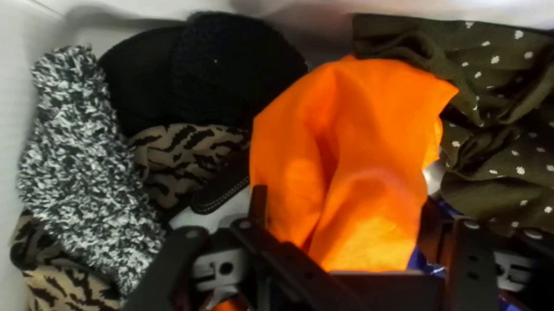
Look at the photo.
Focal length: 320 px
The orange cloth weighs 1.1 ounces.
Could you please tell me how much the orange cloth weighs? 1.1 ounces
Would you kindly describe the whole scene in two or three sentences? A view from a gripper looks down into a white container of assorted fabrics. A bright orange cloth is in the middle, between the dark gripper parts at the bottom of the view. Around it are a fuzzy black-and-white item, a black item, an animal-striped fabric and an olive cloth with pale dots.
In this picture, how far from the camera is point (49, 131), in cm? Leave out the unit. 16.7
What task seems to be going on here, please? Picking up a cloth
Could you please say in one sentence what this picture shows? A gripper is at a bright orange cloth above a white container holding several other fabric items.
